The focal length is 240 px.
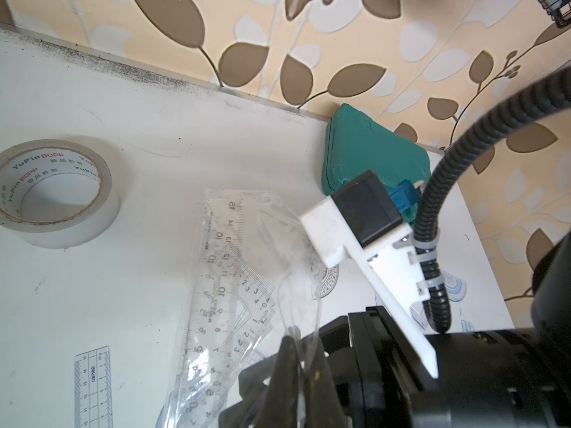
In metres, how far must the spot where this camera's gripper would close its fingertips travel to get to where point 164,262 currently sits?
0.256

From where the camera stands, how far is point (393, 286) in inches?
4.46

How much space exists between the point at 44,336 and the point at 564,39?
0.911 meters

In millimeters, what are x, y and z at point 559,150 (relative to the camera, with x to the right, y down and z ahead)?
(627, -136, 502)

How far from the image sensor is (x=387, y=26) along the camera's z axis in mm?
394

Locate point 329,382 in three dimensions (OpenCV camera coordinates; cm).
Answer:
(1.3, 4.6, 6.9)

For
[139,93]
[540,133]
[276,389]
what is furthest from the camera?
[540,133]

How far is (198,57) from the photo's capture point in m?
0.419

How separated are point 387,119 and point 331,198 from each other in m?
0.566

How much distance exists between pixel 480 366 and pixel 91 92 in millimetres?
488

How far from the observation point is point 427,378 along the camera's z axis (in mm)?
92

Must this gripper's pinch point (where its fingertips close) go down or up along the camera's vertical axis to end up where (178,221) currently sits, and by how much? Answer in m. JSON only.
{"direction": "up", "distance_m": 0.041}

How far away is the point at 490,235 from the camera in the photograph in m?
0.618

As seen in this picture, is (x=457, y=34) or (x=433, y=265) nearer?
(x=433, y=265)

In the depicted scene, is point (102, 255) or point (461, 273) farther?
point (461, 273)

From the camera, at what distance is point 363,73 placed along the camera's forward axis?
1.528ft

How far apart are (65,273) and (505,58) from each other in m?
0.794

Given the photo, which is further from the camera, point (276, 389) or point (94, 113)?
point (94, 113)

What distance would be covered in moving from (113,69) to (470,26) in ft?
1.964

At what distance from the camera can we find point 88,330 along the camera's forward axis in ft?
0.830

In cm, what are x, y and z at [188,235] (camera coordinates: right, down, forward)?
(-12.5, 2.6, 32.3)

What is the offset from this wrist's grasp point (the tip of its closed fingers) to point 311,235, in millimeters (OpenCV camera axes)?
(6, -41, 15)

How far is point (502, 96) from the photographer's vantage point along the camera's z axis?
0.544m

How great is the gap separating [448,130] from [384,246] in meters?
0.706

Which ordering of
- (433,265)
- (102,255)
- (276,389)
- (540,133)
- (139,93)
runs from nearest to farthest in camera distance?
(276,389) < (433,265) < (102,255) < (139,93) < (540,133)

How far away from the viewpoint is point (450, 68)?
0.469 metres

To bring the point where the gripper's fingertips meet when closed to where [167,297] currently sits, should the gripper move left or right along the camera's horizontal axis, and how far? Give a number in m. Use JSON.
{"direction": "left", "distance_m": 0.143}
